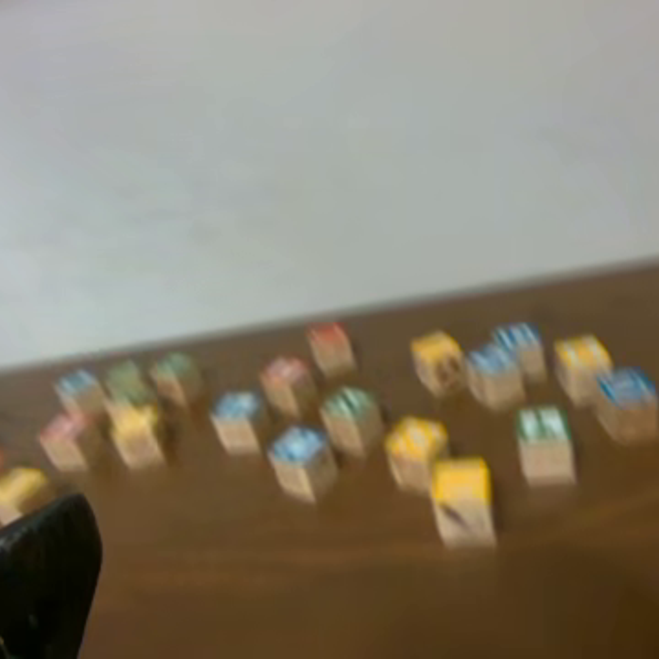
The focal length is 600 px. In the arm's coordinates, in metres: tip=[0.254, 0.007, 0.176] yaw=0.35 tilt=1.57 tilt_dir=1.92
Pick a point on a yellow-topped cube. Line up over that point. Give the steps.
Yellow-topped cube: at (458, 475)
Going straight down, the gripper lands: below the picture
Gap right in the picture ≈ 0.009 m
Gap up in the picture ≈ 0.200 m
Picture right, in the arm's axes = (cos(yaw), sin(yaw)) = (cos(0.35), sin(0.35)) = (0.939, 0.343)
Picture up, in the arm's axes = (-sin(yaw), cos(yaw)) = (-0.343, 0.939)
Move = gap right × picture right + gap up × picture up = 0.009 × (0.939, 0.343) + 0.200 × (-0.343, 0.939) = (-0.060, 0.191) m
New position = tip + move = (0.254, 0.007) + (-0.060, 0.191) = (0.194, 0.198) m
Distance to move = √((-0.060)² + 0.191²) = 0.200 m
Lined up before moving (within 0.02 m)? 0.200 ≥ 0.02, so no
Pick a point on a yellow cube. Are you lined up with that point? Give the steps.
Yellow cube: at (438, 357)
Going straight down, the gripper lands: below the picture
Gap right in the picture ≈ 0.008 m
Gap up in the picture ≈ 0.339 m
Picture right, in the arm's axes = (cos(yaw), sin(yaw)) = (cos(0.35), sin(0.35)) = (0.939, 0.343)
Picture up, in the arm's axes = (-sin(yaw), cos(yaw)) = (-0.343, 0.939)
Move = gap right × picture right + gap up × picture up = 0.008 × (0.939, 0.343) + 0.339 × (-0.343, 0.939) = (-0.109, 0.321) m
New position = tip + move = (0.254, 0.007) + (-0.109, 0.321) = (0.145, 0.328) m
Distance to move = √((-0.109)² + 0.321²) = 0.339 m
Lined up (within 0.02 m)? 0.339 ≥ 0.02, so no
